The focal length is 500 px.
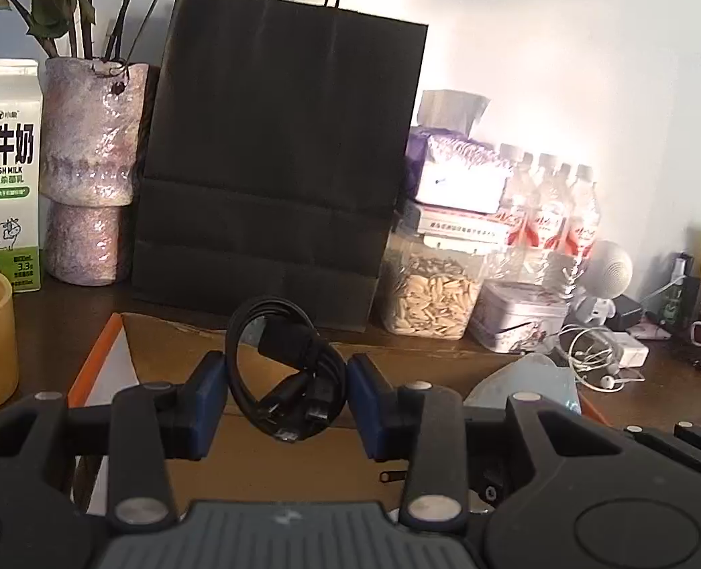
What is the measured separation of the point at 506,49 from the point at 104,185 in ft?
1.657

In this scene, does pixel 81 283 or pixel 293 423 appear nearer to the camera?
pixel 293 423

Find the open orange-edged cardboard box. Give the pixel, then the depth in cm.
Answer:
(105, 369), 26.4 cm

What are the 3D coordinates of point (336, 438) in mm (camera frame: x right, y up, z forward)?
(-8, -113, 356)

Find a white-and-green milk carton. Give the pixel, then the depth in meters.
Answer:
[5,171], 0.375 meters

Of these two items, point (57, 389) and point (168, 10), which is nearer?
point (57, 389)

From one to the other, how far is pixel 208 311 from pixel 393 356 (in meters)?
0.234

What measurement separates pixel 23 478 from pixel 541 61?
0.684 meters

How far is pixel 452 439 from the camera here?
8.5 cm

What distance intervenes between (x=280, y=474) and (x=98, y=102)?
1.202ft

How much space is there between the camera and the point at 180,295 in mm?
501

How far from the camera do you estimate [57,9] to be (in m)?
0.367

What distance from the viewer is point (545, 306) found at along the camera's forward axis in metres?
0.559

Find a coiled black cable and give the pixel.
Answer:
[281, 369]

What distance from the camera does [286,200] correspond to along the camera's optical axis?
48.5cm

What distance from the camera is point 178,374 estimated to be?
335mm

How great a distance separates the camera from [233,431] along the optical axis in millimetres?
333

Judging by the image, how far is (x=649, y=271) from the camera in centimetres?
73.5

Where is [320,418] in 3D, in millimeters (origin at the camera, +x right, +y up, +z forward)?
(-8, -39, 141)

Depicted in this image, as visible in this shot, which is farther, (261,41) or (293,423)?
(261,41)
